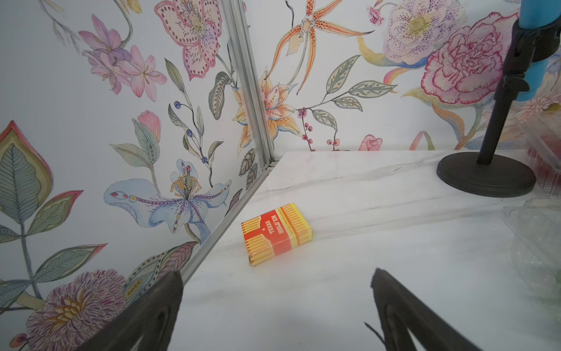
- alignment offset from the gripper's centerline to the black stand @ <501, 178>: right: 13 inches / down: 2 inches
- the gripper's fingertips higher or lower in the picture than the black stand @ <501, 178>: lower
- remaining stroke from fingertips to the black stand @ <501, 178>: 7 inches
